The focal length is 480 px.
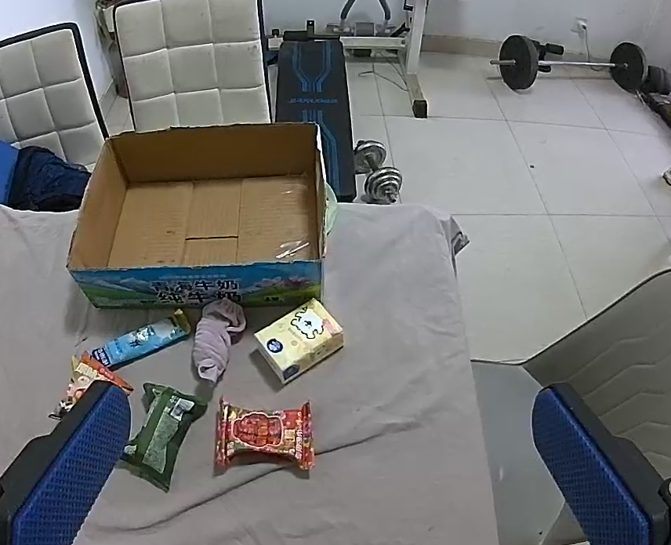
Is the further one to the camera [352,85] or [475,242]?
[352,85]

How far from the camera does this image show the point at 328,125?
172.6cm

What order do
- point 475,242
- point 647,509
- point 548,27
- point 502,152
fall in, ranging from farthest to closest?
point 548,27, point 502,152, point 475,242, point 647,509

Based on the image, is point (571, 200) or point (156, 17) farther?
point (571, 200)

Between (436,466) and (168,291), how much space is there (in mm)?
395

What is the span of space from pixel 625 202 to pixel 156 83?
1.861 m

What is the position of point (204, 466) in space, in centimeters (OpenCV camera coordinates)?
(-15.2, 22.9, 51.9)

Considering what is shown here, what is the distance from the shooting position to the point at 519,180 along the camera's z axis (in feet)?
5.985

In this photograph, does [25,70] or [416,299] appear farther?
[25,70]

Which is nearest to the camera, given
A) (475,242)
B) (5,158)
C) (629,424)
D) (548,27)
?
(629,424)

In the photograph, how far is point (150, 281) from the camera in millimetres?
573

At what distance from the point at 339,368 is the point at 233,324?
0.475ft

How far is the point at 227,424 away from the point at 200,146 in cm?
41.5

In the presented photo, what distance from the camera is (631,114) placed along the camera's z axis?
2193mm

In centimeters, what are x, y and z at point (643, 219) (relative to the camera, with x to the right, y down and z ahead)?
(131.7, -20.7, 175.1)

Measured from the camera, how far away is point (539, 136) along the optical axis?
79.02 inches

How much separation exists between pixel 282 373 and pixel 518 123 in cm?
191.9

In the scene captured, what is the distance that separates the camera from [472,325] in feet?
4.729

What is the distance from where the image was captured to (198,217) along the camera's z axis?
2.360 feet

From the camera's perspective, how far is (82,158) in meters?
1.203

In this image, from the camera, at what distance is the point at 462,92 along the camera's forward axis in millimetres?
2160

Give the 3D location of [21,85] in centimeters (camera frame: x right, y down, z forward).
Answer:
(-82.5, -47.8, 100.1)

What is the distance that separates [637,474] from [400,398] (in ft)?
1.689
